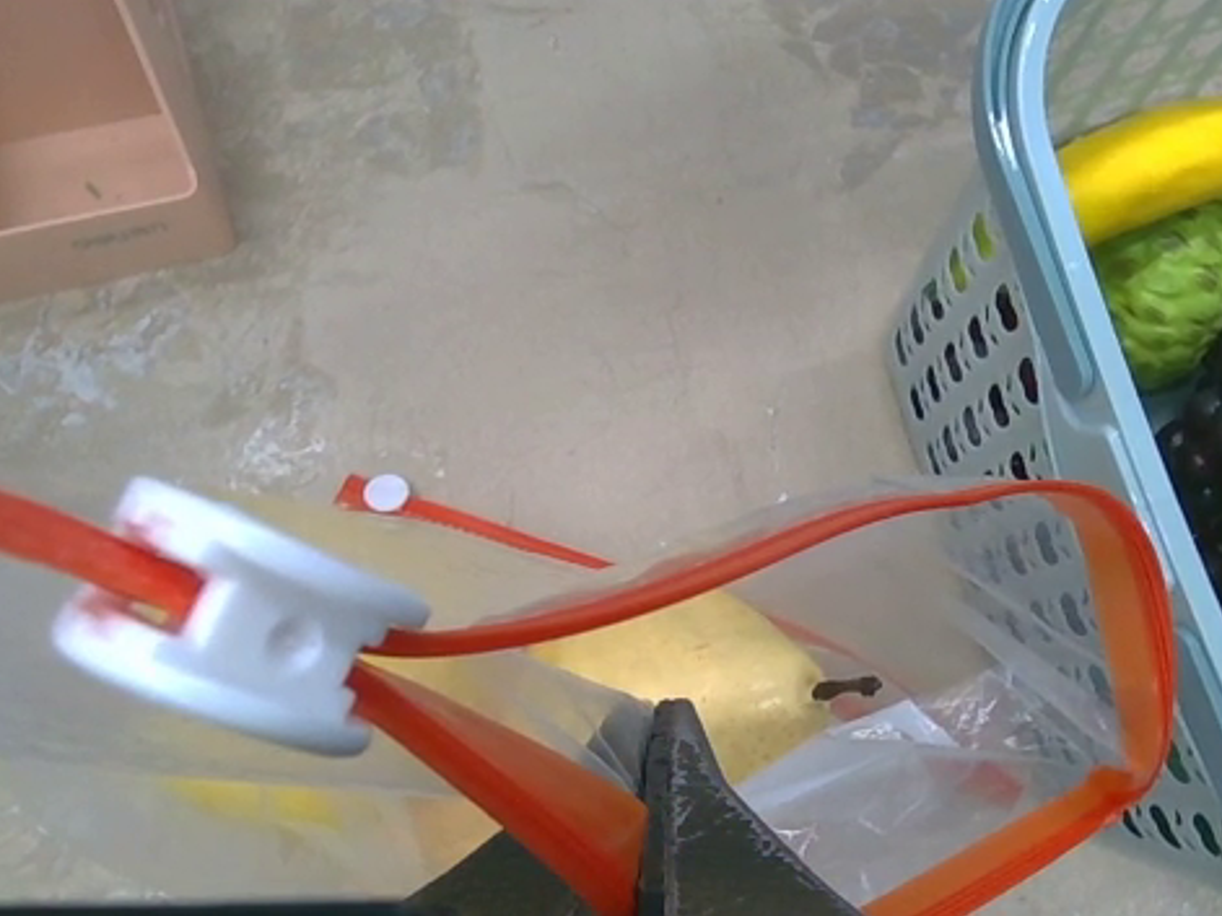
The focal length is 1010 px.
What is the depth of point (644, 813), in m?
0.099
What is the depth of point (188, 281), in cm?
37.4
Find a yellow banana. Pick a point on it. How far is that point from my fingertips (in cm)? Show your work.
Where the fingertips would meet: pixel (652, 721), depth ≈ 14.8 cm
Yellow banana: pixel (1171, 159), depth ≈ 31.6 cm
Ahead = object depth - fingertip depth = 31.6 - 14.8 = 16.8 cm
Right of the fingertips ≈ 15.4 cm
Down from the fingertips ≈ -14.9 cm
Distance = √(ahead² + right² + down²) = √(16.8² + 15.4² + (-14.9)²) = 27.2 cm
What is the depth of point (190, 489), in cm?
35.8
